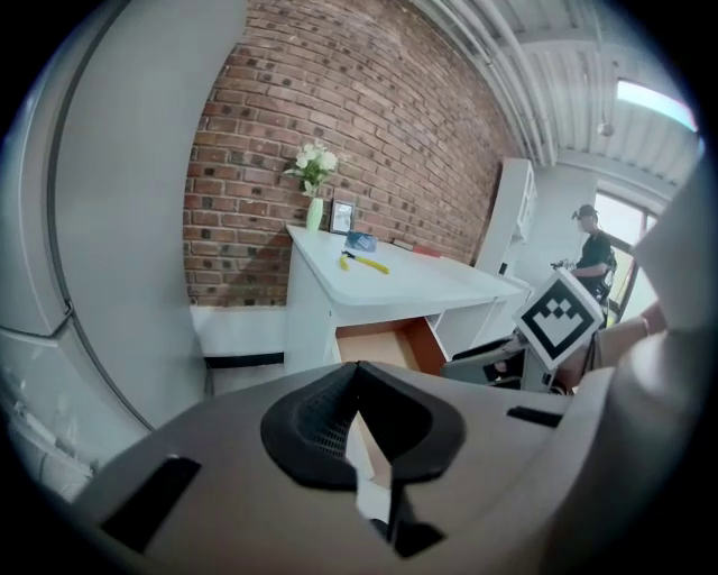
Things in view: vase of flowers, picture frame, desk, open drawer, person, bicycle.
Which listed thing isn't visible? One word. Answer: Bicycle
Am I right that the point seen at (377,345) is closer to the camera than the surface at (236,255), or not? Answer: yep
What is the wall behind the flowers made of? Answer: Reddish-brown brick
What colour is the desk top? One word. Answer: White
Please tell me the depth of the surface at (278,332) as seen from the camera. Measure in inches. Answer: 31 inches
